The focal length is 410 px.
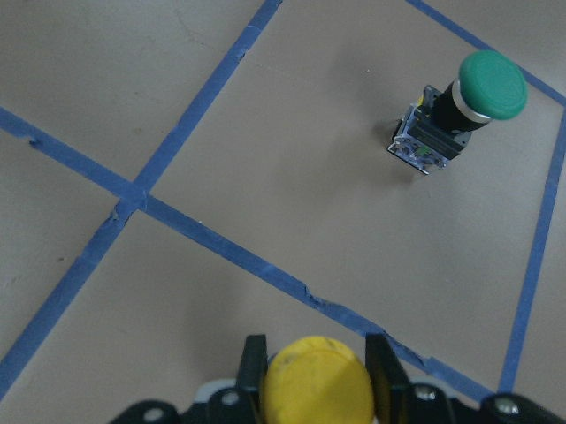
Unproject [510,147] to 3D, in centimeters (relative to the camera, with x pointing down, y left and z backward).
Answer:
(-4.6, -16.0, -29.1)

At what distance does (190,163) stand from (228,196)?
0.03m

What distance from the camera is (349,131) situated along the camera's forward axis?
263 mm

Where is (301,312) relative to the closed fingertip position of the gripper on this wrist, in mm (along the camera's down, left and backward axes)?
(-3, 3, -62)

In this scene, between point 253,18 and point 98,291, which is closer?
point 98,291

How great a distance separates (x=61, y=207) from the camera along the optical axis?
0.21m

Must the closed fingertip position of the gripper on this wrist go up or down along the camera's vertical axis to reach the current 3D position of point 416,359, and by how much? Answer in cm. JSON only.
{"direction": "down", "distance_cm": 2.6}

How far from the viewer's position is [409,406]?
10.7cm

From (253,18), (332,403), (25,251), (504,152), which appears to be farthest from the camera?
(504,152)

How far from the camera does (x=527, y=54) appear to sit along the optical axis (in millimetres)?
324

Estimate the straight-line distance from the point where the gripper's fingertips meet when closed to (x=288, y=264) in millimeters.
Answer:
74

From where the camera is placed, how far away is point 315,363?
14.1 cm

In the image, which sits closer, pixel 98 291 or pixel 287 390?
pixel 287 390

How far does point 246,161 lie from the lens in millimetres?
239

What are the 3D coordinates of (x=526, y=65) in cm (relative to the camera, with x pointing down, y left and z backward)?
(-11.5, -18.9, -32.1)

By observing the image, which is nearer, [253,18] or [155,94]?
[155,94]

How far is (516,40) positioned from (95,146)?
1.052ft

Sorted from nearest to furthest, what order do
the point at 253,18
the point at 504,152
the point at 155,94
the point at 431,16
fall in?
1. the point at 155,94
2. the point at 253,18
3. the point at 504,152
4. the point at 431,16

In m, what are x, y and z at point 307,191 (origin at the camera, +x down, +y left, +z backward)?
(-0.012, -0.013, -0.243)

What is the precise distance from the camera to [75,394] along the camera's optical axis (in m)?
0.19

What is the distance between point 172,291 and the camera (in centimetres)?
20.9

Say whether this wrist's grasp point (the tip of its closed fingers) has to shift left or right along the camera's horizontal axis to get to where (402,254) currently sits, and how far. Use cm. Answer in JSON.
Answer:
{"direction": "right", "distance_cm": 5.9}

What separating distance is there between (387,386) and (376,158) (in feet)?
0.54

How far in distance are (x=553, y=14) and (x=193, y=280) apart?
36.8 centimetres

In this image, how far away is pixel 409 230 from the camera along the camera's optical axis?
253 millimetres

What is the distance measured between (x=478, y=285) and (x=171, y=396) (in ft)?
0.62

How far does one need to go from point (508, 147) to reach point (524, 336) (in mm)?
129
